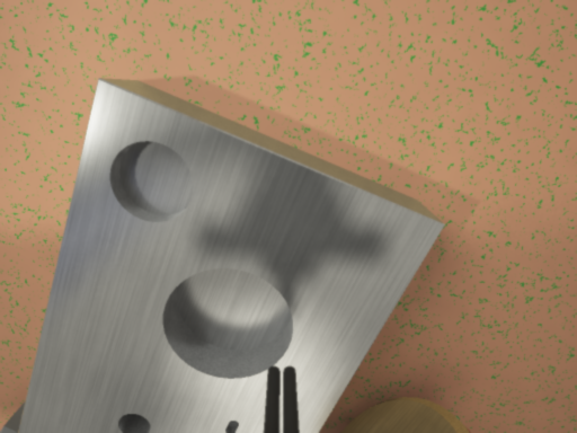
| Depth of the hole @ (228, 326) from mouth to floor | 18 mm |
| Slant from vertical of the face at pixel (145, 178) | 90° |
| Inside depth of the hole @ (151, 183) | 8 mm |
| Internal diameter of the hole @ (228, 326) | 51 mm |
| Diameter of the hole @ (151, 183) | 28 mm |
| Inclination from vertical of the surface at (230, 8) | 90° |
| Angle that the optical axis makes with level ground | 71° |
